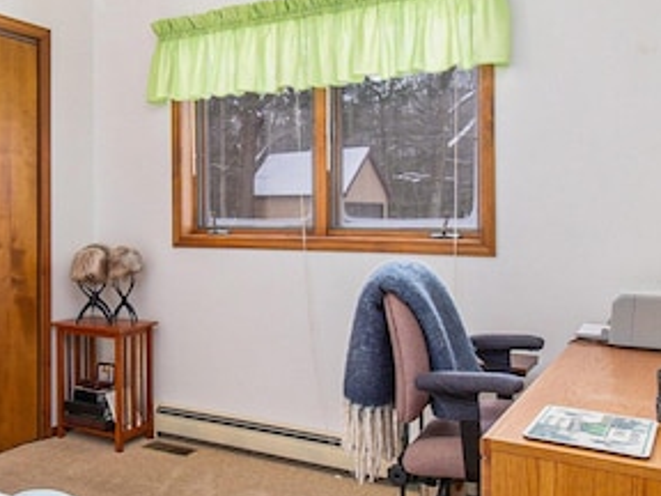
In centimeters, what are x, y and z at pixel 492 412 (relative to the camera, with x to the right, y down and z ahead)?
(49, 52, 220)

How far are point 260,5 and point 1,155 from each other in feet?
4.82

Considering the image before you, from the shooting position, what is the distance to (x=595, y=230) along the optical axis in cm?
277

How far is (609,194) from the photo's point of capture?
9.02 ft

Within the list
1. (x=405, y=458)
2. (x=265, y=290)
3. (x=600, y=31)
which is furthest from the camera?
(x=265, y=290)

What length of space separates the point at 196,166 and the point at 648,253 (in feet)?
6.91

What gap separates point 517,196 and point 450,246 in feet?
1.10

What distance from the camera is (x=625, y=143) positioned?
8.94 ft

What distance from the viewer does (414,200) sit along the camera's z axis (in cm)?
310

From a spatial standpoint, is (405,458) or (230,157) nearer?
(405,458)

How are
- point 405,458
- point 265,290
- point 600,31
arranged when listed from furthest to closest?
point 265,290
point 600,31
point 405,458

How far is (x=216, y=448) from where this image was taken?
338 centimetres

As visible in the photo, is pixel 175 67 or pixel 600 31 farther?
pixel 175 67

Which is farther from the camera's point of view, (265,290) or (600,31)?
(265,290)

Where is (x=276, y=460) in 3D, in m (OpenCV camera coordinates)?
(-0.28, 1.03, 3.25)

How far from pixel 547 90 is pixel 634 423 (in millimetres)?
1709

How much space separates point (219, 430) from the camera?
3388 millimetres

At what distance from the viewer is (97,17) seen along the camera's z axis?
146 inches

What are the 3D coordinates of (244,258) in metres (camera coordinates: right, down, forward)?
(-0.45, 0.05, 3.35)

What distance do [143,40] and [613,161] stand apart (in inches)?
94.3

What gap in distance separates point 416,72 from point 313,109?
1.78 feet

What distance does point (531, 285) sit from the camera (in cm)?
286

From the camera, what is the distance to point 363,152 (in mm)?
3200
